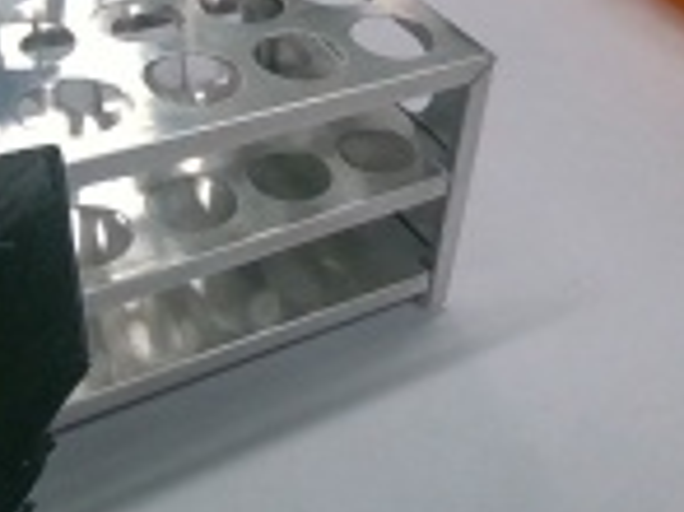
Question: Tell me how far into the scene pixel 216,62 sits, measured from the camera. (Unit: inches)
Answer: 7.9

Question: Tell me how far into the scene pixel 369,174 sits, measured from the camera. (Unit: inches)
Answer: 8.8

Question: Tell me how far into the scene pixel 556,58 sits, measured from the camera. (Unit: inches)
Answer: 14.5

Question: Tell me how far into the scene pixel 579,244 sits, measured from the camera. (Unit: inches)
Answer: 11.3

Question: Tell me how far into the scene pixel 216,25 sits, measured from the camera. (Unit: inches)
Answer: 8.3

